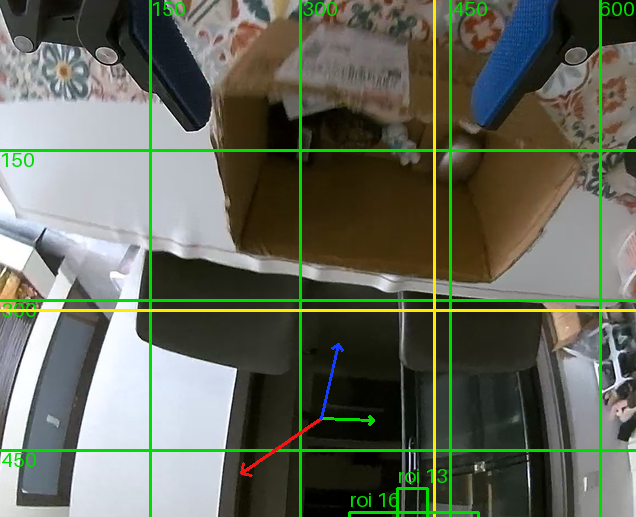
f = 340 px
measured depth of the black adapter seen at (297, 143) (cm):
31.5
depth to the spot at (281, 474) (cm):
125.6
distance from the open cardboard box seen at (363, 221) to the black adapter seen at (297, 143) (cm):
9.9
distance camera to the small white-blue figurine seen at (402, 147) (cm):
32.6
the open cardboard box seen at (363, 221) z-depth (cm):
30.8
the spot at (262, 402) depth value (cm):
142.8
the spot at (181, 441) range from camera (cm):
108.6
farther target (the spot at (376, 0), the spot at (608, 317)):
spot at (608, 317)
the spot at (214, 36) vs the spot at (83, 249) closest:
spot at (214, 36)
